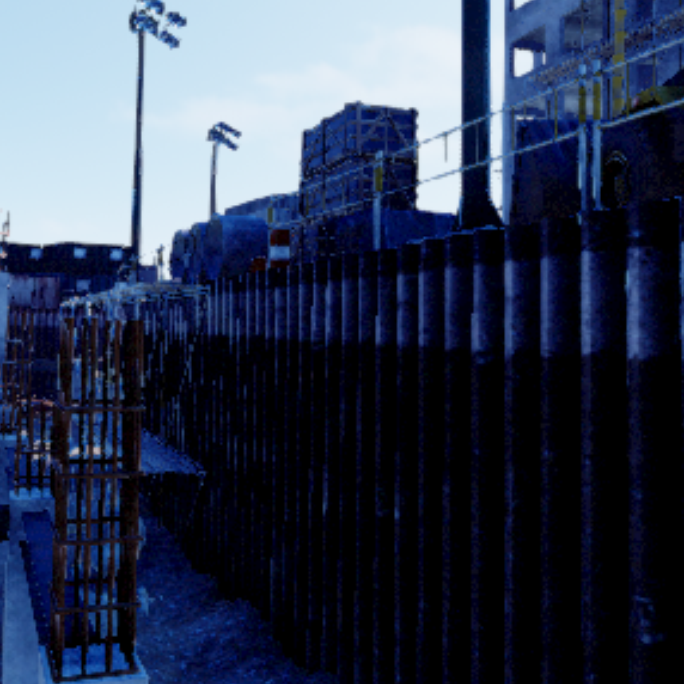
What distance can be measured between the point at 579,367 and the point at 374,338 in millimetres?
3602

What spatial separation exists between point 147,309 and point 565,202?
1363cm

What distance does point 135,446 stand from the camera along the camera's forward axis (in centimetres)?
473

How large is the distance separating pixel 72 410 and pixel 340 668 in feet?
25.4

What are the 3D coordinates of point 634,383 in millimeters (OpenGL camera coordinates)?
(2212, -290, -6471)

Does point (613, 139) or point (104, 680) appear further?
point (613, 139)

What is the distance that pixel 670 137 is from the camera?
10161mm

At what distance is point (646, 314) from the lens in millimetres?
6405

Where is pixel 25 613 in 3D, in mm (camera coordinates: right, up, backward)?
(-3859, -3265, -9025)

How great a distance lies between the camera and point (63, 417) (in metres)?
4.65

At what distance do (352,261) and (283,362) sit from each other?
292 cm

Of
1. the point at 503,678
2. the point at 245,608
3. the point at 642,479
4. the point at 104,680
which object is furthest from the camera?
the point at 245,608

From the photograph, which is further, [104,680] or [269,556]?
[269,556]

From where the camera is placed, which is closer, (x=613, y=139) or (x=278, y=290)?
(x=613, y=139)

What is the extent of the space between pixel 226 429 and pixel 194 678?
486 centimetres

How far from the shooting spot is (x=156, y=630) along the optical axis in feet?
46.3

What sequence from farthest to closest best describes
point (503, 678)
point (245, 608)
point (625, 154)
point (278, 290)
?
point (245, 608)
point (278, 290)
point (625, 154)
point (503, 678)

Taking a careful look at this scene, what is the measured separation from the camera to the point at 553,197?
13.3m

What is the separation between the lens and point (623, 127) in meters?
10.9

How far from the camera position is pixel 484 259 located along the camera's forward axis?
26.8ft

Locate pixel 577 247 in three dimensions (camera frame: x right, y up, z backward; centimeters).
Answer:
(202, 87, -718)

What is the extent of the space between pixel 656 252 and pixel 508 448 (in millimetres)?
2396

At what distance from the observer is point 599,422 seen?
686 cm
